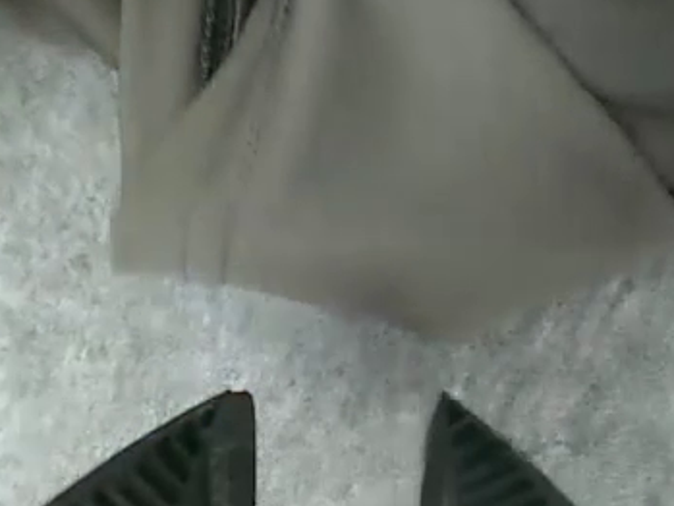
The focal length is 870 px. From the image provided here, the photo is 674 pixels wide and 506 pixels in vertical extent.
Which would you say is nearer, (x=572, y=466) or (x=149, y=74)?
(x=149, y=74)

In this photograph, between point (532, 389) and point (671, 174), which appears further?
point (532, 389)

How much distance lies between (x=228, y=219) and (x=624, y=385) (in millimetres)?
98

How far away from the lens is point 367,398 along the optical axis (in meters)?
0.18

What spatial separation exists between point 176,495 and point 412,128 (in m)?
0.07

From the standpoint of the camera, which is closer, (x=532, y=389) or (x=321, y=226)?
(x=321, y=226)

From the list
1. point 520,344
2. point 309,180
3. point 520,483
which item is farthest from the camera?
point 520,344

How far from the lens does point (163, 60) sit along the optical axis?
0.14 meters

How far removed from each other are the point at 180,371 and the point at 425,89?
7.4cm

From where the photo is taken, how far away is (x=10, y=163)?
162 millimetres

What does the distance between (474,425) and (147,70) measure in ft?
0.24

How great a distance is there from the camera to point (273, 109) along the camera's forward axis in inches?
5.19

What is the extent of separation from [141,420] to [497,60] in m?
0.10

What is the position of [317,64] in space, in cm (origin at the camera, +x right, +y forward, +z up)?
(-0.3, 13.1, 2.8)

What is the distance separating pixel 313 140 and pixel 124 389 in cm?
6.8

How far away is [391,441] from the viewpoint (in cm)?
17.7

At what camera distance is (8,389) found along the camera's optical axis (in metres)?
0.17

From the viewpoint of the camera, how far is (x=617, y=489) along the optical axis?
185 mm

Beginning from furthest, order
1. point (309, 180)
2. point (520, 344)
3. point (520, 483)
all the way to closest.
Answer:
point (520, 344)
point (309, 180)
point (520, 483)

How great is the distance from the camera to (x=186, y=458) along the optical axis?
113 millimetres

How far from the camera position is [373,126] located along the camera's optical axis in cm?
13.5

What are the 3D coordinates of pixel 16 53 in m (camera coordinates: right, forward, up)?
(-0.059, 0.161, 0.037)

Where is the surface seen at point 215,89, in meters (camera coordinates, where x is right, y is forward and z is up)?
(-0.019, 0.134, 0.025)
